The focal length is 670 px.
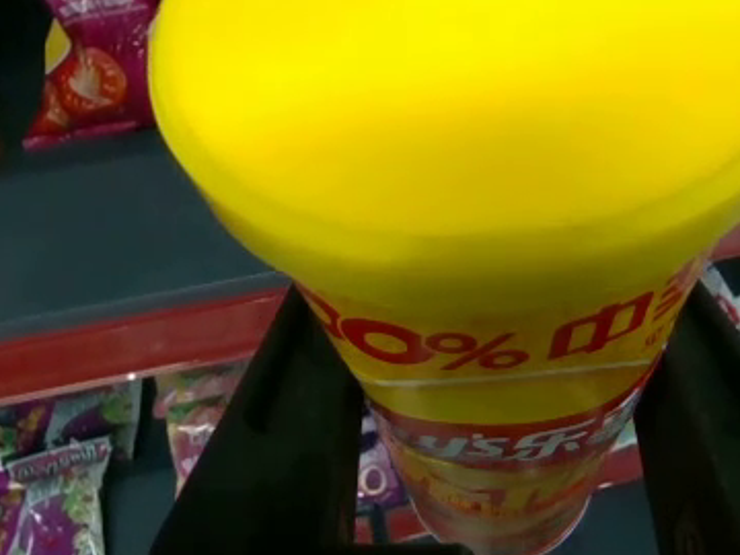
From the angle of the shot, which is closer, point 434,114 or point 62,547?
point 434,114

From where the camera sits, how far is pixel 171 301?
1.325 feet

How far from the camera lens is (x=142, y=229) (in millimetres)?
448

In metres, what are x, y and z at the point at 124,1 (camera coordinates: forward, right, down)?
(0.451, -0.160, -0.182)

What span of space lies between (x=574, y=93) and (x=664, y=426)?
0.181ft

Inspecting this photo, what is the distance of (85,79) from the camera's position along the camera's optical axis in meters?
0.473

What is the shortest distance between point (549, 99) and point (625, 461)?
0.768m

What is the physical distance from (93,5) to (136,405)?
0.510 meters

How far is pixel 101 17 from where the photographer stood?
1.490 ft

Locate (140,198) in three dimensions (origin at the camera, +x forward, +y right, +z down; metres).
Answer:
(0.468, -0.153, -0.054)

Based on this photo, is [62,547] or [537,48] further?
[62,547]

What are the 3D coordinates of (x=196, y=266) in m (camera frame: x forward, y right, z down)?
(0.421, -0.105, -0.007)

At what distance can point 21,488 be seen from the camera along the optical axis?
2.520 feet

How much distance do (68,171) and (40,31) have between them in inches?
6.19

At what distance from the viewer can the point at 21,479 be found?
2.532 ft

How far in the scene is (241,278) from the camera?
410 mm

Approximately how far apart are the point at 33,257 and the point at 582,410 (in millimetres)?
431

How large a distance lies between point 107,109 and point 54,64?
0.154ft

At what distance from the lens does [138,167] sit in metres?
0.489

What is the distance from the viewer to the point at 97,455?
0.775 meters
